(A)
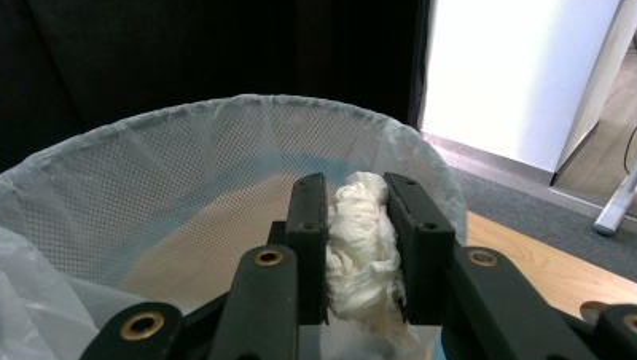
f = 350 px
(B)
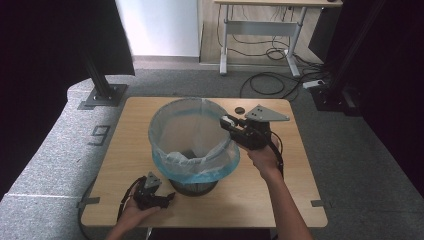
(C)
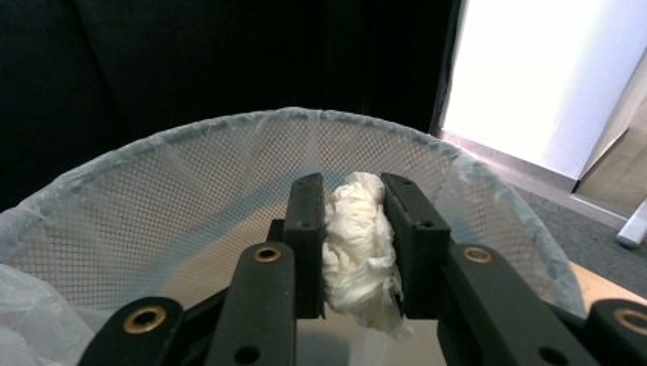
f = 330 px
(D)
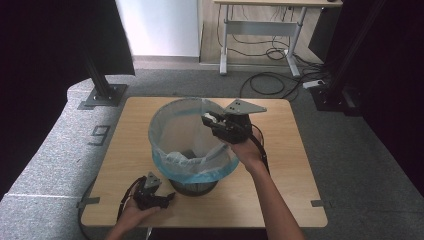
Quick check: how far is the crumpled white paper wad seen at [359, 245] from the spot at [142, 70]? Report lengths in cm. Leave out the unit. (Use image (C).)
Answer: 117.7
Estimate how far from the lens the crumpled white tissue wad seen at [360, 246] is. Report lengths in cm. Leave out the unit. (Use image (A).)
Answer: 8.4
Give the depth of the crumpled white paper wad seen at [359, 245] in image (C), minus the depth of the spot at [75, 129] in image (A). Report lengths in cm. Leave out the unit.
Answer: -97.8
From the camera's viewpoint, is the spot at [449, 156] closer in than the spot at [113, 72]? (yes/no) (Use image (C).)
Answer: yes
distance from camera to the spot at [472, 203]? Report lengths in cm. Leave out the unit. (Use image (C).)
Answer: 17.2
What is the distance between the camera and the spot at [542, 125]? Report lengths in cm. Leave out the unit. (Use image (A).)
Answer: 153.9
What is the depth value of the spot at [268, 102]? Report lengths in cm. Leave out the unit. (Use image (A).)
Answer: 26.9
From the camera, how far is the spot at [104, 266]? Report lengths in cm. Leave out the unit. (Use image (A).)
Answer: 23.9
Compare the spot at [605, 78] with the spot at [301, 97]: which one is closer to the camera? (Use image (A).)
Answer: spot at [301, 97]
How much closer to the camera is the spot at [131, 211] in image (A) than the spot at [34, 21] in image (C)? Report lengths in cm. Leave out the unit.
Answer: 57.3
